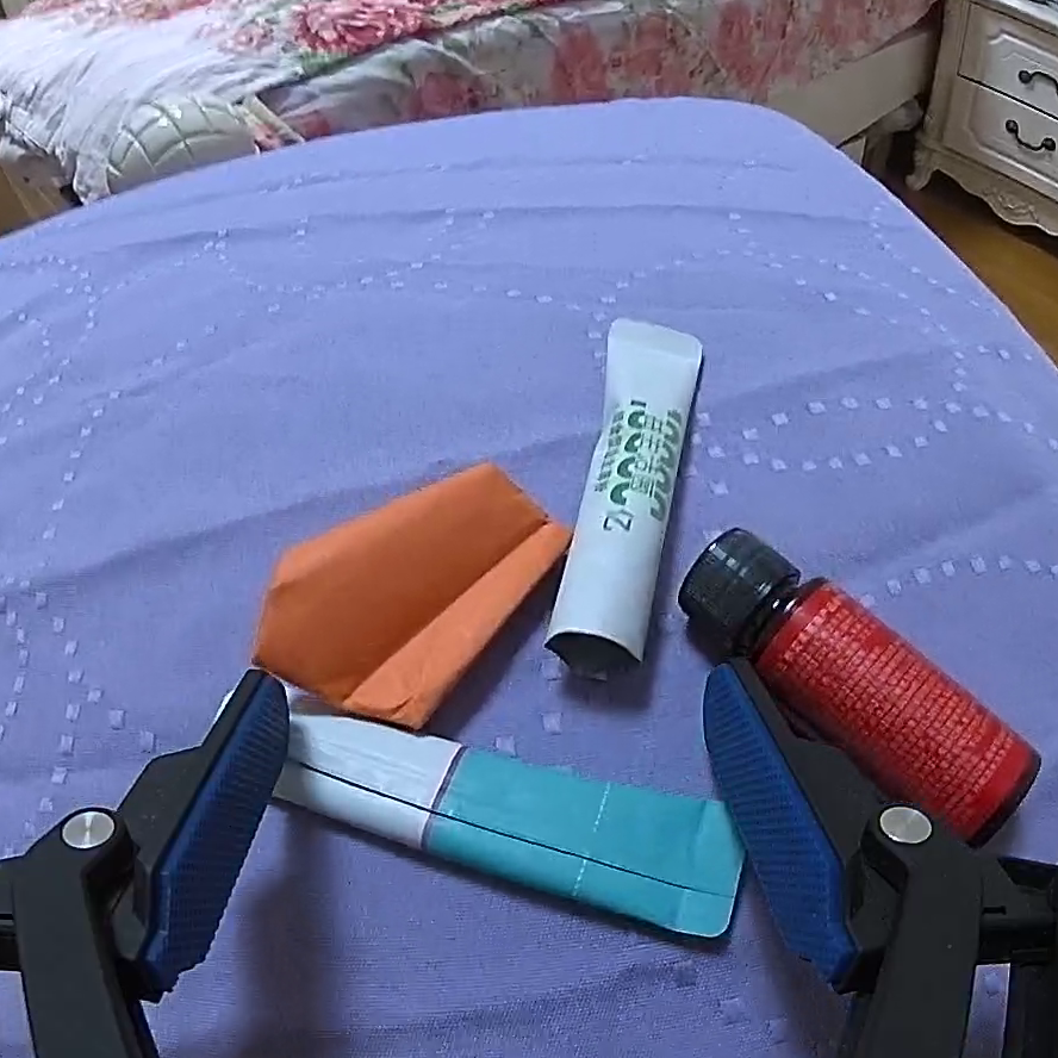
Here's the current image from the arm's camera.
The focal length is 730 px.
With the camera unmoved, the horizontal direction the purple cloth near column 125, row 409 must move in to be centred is right.
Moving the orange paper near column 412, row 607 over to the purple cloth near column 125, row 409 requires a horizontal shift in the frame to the left.
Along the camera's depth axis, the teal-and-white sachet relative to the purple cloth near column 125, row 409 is closer.
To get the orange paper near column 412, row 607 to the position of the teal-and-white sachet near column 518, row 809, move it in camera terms 0.02 m right, 0.03 m down and 0.02 m back.
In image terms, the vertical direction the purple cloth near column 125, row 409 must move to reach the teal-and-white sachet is down.
